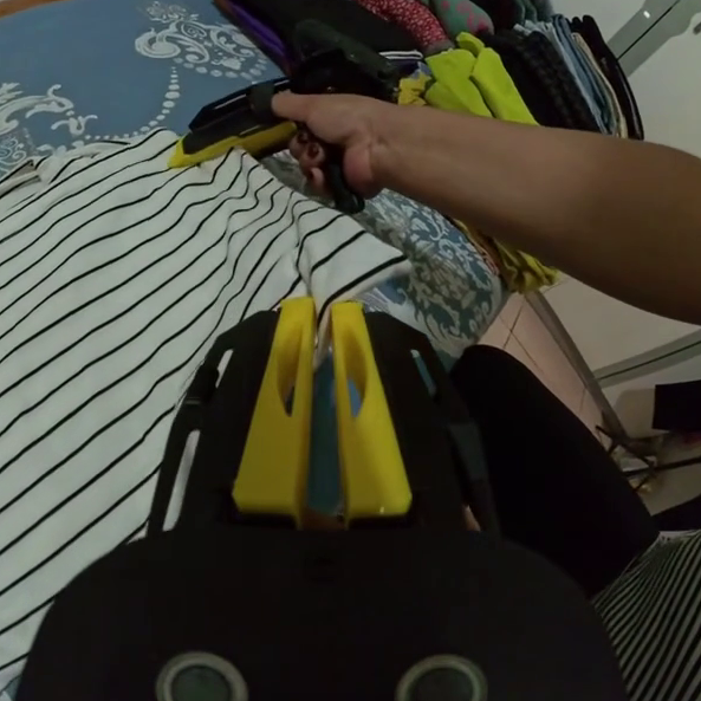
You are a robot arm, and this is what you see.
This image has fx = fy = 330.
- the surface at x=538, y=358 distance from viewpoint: 175 centimetres
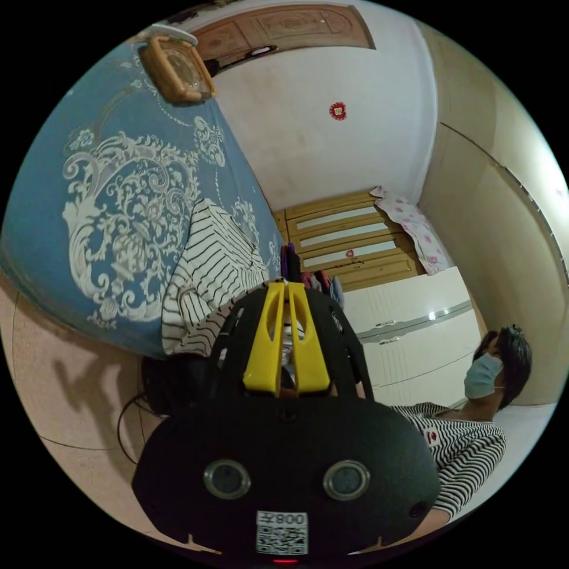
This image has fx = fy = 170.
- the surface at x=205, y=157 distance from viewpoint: 54 centimetres
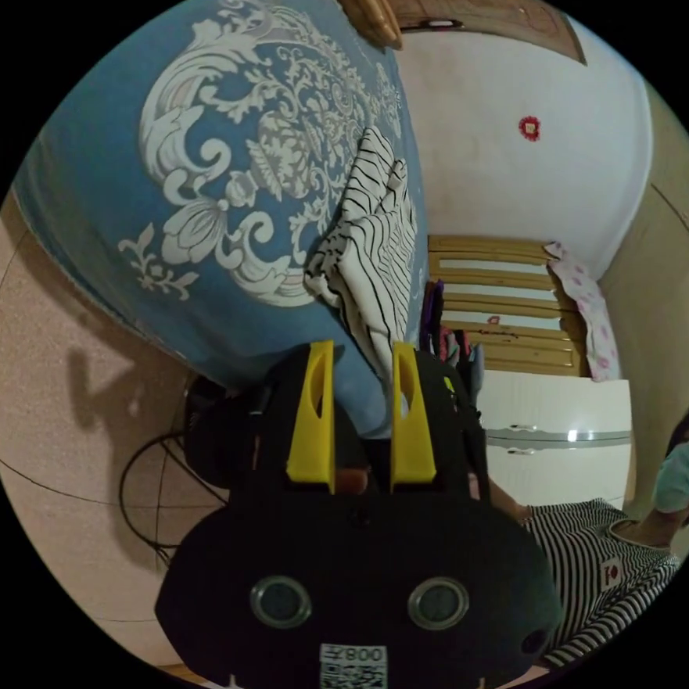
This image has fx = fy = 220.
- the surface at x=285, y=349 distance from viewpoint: 23 centimetres
